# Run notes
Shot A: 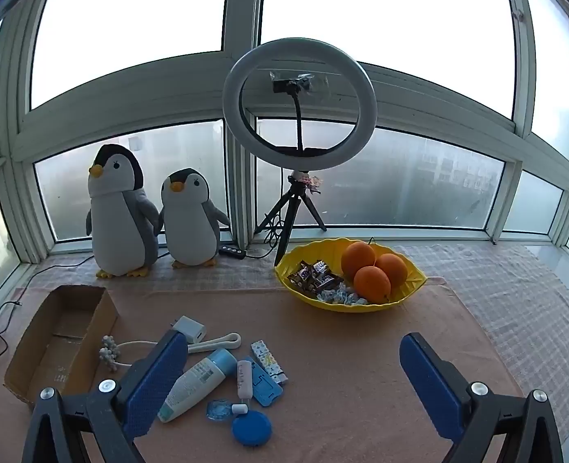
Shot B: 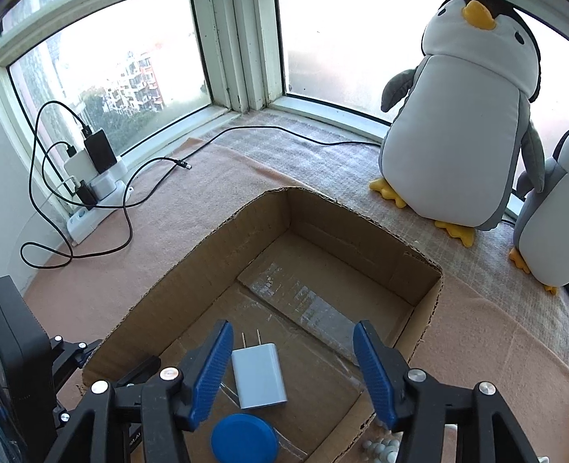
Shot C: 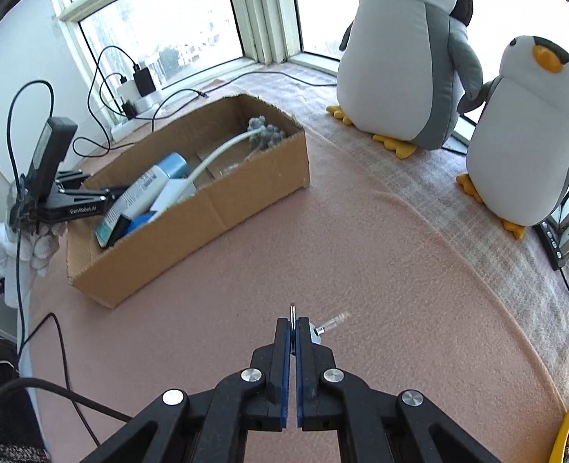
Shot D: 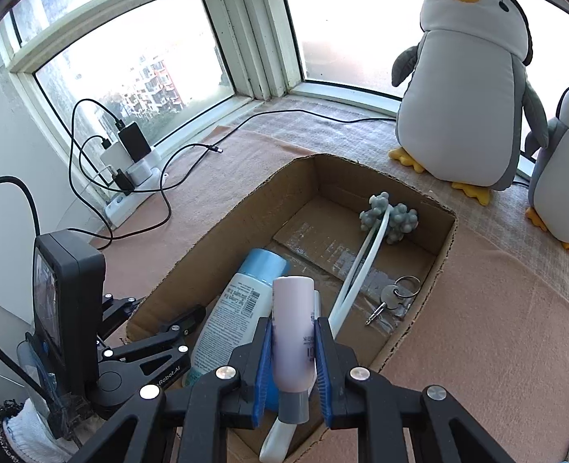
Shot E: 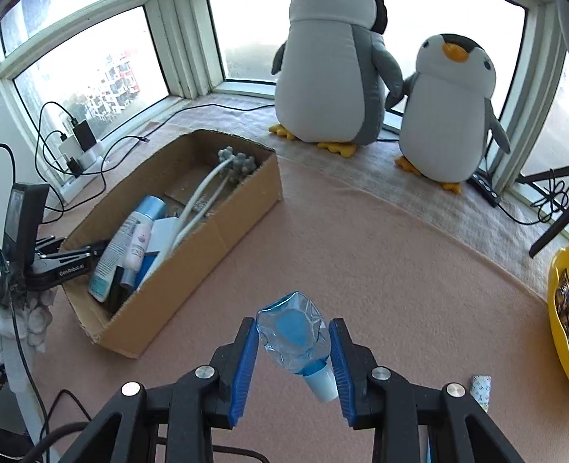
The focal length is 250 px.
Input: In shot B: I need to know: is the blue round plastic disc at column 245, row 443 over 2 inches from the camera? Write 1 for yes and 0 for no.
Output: 1
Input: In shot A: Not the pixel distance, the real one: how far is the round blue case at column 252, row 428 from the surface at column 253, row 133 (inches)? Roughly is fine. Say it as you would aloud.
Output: eighteen inches
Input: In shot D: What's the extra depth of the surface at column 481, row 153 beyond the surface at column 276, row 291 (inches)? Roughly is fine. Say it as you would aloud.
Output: four inches
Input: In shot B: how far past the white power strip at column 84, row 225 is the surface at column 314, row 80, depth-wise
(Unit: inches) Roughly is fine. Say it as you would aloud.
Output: five inches
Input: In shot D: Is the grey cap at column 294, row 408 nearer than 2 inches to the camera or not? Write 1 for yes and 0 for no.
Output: 0
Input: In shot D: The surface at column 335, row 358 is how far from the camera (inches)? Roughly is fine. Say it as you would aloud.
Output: three inches
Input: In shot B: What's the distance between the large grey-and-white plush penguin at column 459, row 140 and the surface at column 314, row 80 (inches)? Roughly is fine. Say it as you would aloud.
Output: thirteen inches
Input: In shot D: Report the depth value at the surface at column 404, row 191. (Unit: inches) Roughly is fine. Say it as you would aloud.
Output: eight inches
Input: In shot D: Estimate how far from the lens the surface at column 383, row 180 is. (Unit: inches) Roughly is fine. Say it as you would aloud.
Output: eight inches
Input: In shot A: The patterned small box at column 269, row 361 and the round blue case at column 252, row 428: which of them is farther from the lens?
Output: the patterned small box
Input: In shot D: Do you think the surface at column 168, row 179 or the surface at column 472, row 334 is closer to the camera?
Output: the surface at column 472, row 334
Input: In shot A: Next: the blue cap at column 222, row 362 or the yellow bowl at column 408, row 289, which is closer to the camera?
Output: the blue cap
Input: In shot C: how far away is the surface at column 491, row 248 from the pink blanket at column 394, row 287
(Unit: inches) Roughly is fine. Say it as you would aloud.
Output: five inches
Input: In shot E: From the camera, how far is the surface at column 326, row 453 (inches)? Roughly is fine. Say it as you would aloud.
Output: five inches
